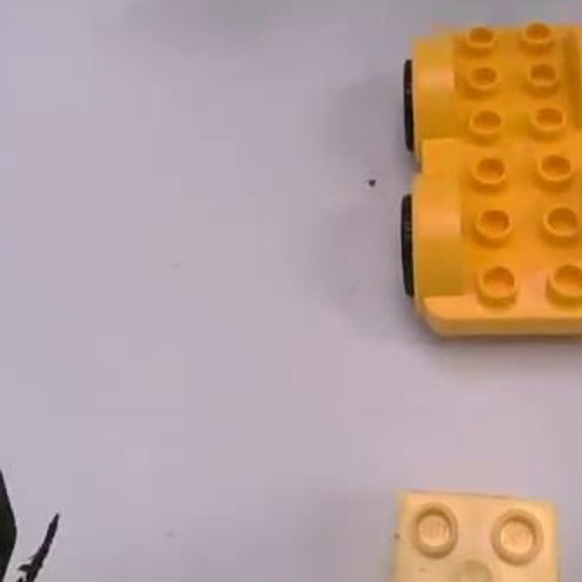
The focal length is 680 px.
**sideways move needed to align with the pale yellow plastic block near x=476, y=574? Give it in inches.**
right: 1.1 in

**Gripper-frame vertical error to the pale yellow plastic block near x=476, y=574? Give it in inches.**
down: 1.6 in

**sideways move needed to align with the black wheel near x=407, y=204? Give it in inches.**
right: 0.7 in

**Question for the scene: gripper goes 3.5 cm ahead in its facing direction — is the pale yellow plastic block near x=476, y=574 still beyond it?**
no

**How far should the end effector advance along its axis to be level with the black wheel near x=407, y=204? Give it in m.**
approx. 0.088 m

